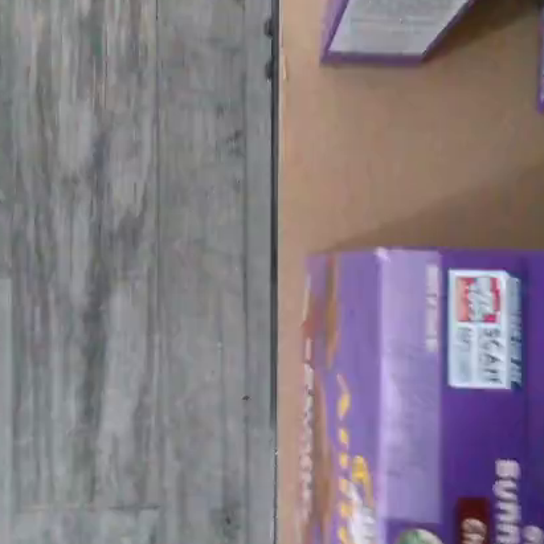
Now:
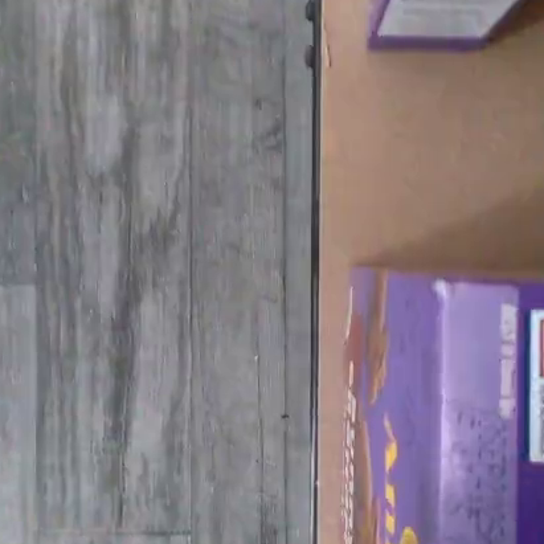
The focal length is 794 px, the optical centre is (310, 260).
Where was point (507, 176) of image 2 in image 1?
[445, 178]
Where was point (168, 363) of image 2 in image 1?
[137, 350]
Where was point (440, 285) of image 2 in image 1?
[379, 250]
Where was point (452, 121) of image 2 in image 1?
[396, 128]
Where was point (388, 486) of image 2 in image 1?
[341, 430]
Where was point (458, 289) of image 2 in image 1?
[394, 253]
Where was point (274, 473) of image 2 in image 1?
[236, 451]
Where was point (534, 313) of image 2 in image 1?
[451, 272]
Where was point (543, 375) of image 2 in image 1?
[459, 320]
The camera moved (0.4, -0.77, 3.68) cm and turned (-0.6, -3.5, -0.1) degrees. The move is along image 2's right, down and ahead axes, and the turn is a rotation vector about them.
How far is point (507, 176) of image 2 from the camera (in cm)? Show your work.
In image 1: (445, 178)
Lens distortion: small
With the camera's turn undone = (445, 178) rotated by (0.6, 3.5, 0.1) degrees = (496, 169)
Parallax in x = 496 - 507 = -11 px
Pixels from centre = 496 - 310 = 186 px
Depth = (focal length * move right - pixels from centre * move ahead) / parallax = (794 * 0.4 - 186 * 3.68) / (-11) = (317.6 - 684.48) / (-11) = -366.88 / (-11) = 33.4 cm
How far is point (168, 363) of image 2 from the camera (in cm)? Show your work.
In image 1: (137, 350)
Lens distortion: small
With the camera's turn undone = (137, 350) rotated by (0.6, 3.5, 0.1) degrees = (187, 340)
Parallax in y = 340 - 363 = -23 px
Pixels from centre = 340 - 260 = 80 px
Depth = (focal length * move down - pixels from centre * move ahead) / parallax = (794 * (-0.77) - 80 * 3.68) / (-23) = (-611.38 - 294.4) / (-23) = -905.78 / (-23) = 39.4 cm
